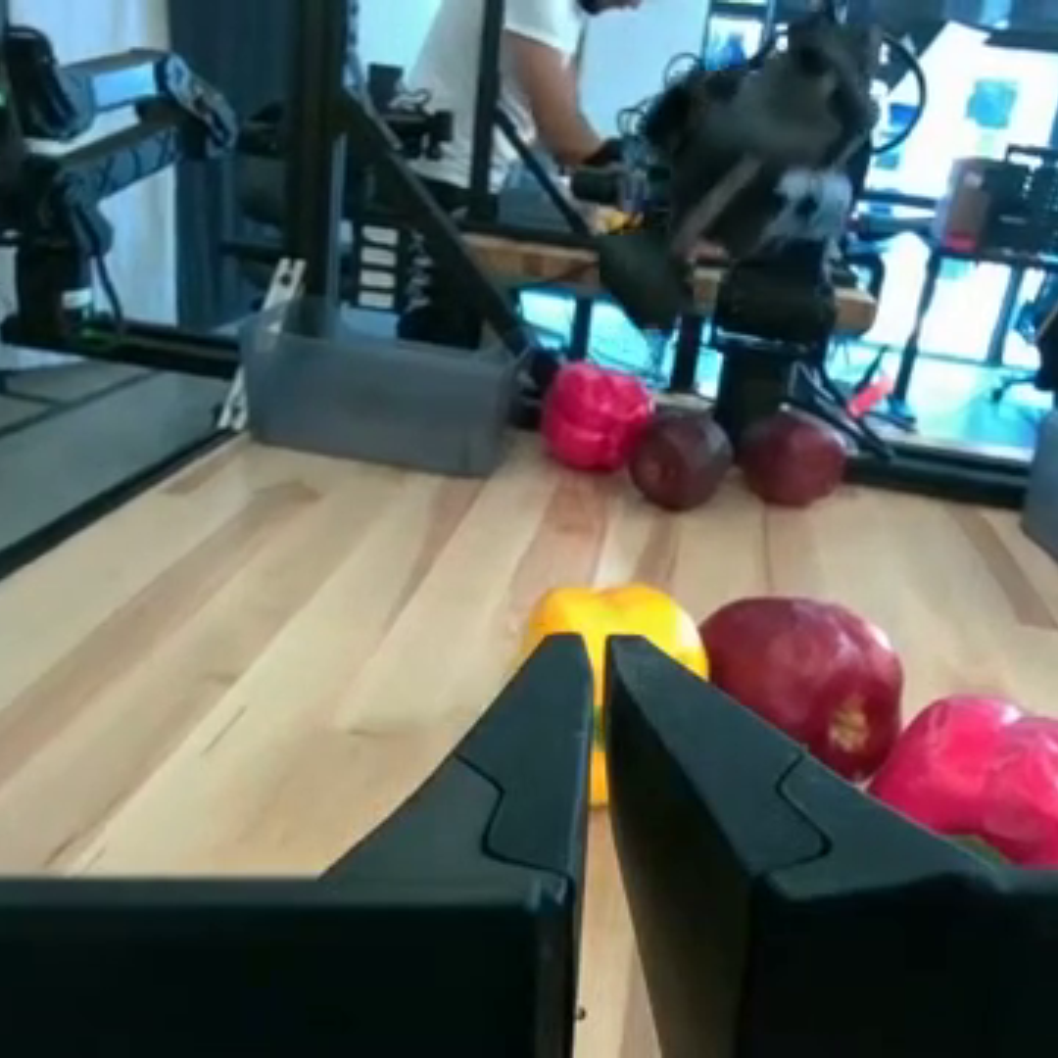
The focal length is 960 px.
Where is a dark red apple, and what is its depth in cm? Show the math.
Pixel: (683, 451)
Edges: (645, 495), (716, 425)
Span in pixels = sqrt((716 - 645)**2 + (495 - 425)**2) = 100 px
Actual span ~ 6.8 cm
Distance = focal length * actual span / span in pixels = 960 * 6.8 / 100 = 65.3 cm
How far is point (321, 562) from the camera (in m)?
0.515
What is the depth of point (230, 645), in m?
0.430
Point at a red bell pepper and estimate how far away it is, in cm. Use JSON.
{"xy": [994, 774], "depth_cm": 28.8}
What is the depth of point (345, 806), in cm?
34.2
